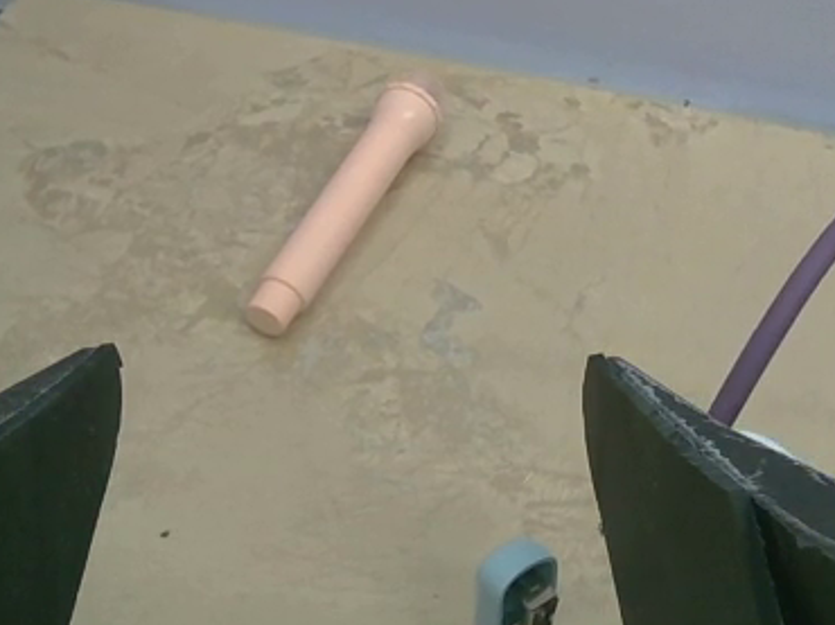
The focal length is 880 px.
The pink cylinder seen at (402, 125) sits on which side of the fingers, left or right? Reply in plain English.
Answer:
That's right.
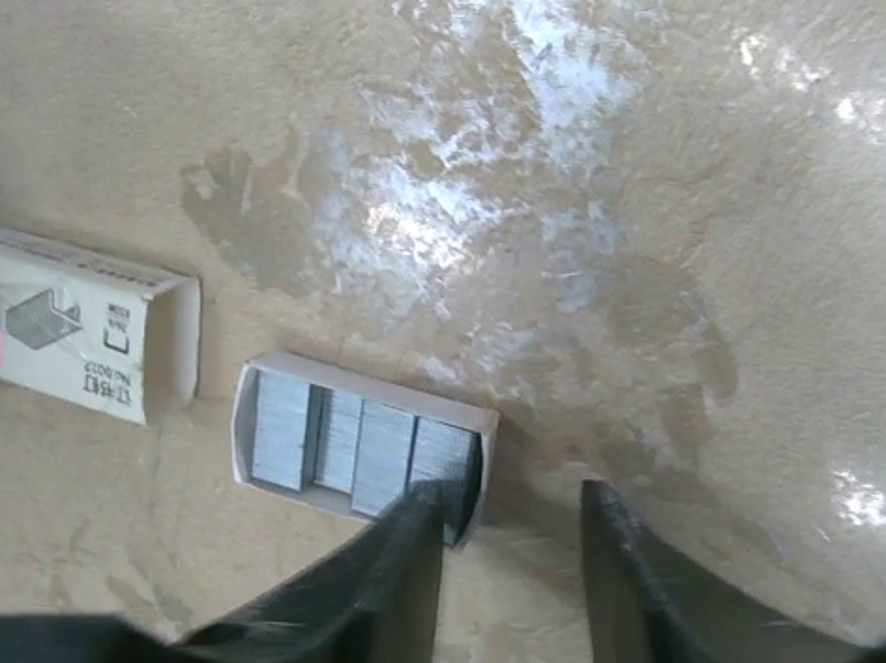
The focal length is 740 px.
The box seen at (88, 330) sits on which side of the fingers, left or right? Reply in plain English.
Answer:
That's left.
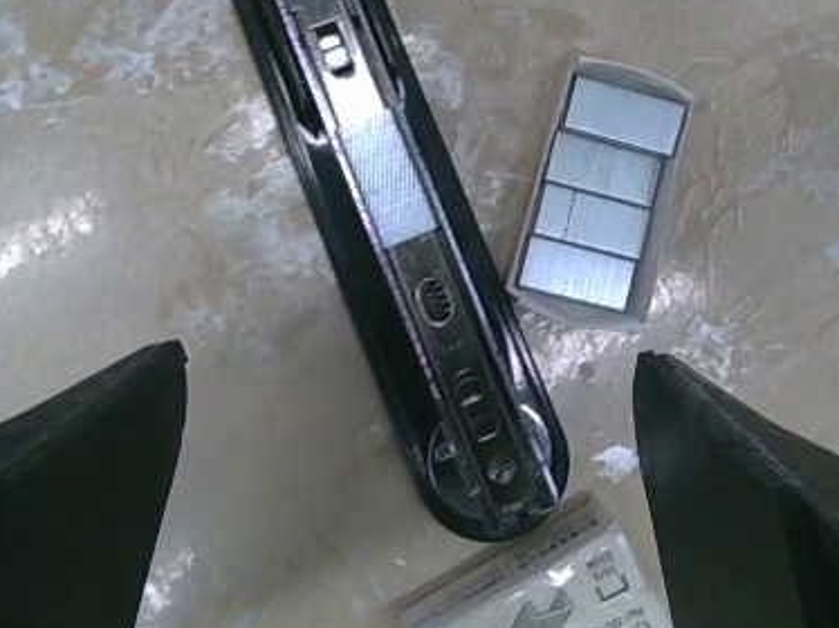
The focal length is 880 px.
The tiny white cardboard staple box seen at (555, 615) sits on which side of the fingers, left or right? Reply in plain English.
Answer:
That's right.
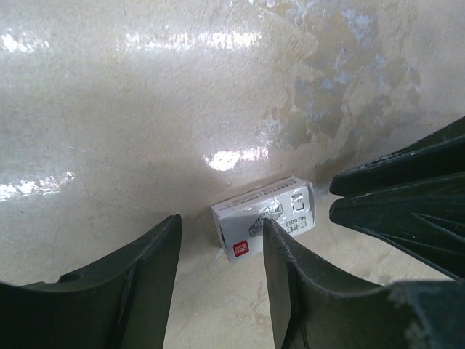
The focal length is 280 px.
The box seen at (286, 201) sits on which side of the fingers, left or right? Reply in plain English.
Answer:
That's right.
